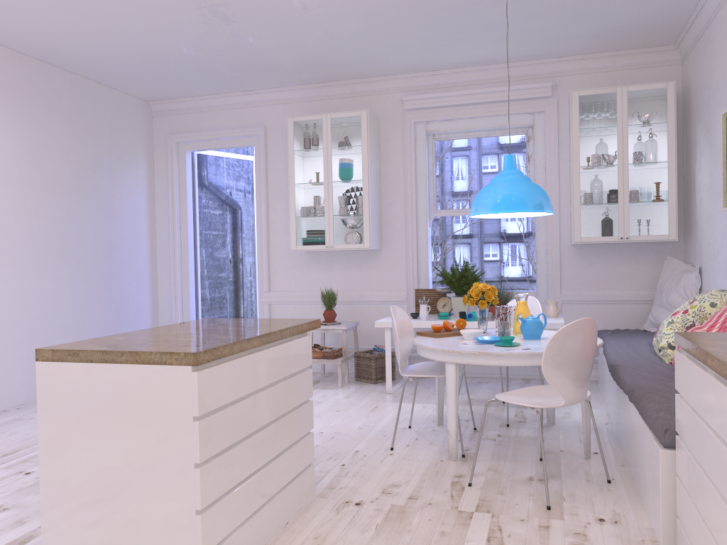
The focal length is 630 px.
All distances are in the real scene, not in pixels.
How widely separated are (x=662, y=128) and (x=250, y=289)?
4822 mm

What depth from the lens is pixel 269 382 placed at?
2.59 m

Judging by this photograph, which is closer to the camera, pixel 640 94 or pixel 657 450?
pixel 657 450

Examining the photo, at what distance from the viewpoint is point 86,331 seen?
5945mm

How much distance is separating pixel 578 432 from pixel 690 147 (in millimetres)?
2730

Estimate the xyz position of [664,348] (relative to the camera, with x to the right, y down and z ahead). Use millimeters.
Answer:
(1794, 450, 3748)

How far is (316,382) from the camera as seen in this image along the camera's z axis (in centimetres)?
587

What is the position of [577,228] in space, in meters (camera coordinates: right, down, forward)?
(1.83, -0.37, 5.38)

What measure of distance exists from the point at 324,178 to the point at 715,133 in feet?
10.7

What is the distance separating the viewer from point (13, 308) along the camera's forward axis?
16.9 ft

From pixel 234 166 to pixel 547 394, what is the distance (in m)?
5.37

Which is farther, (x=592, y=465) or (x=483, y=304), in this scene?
(x=483, y=304)

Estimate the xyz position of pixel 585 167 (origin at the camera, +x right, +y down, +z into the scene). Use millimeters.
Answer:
(1888, -891, 5358)

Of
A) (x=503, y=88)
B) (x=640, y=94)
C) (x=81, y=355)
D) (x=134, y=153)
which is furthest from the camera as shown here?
(x=134, y=153)

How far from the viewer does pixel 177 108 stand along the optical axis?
6894 mm

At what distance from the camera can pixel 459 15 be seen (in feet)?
15.3

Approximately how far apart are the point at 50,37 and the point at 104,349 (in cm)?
378

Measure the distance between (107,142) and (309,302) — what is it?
2.57 metres

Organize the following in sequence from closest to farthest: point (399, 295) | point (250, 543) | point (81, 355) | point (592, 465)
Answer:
point (81, 355) → point (250, 543) → point (592, 465) → point (399, 295)

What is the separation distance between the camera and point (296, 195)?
6108mm

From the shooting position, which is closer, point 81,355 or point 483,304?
point 81,355

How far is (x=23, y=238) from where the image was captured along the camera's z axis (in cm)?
525

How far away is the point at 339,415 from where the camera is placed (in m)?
4.61
